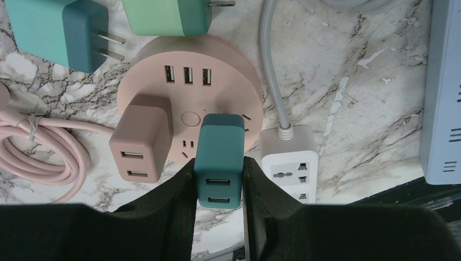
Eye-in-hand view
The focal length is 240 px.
Question: If the arm is centered on the round pink power hub and needs to be centered on the pink charger, does it move right or left in the camera view?
Answer: left

Question: If someone pokes the left side of the pink charger from the camera's perspective, does it slide closer or farther with respect to the teal USB charger plug located at (x=219, y=157)?
Answer: closer

Question: Which side of the white strip, right or left as the camera sees it, would you poke so that it slides closer to the round pink power hub?
Answer: right

Question: Suppose a tracker confused the two and placed the loose teal plug located at (x=57, y=30) at the teal USB charger plug located at (x=219, y=157)'s location. In the image, is its error toward the right or left?
Answer: right

Question: With left and right reversed by mistake, which of the white strip or the loose teal plug located at (x=57, y=30) would be picked as 'the one on the left'?
Answer: the white strip

Question: Suppose a depth sensor read the teal USB charger plug located at (x=219, y=157) as exactly as far away as the white strip, and the reading for the white strip was accurate. Was the reading for the teal USB charger plug located at (x=219, y=157) too high or too low?
Answer: too high

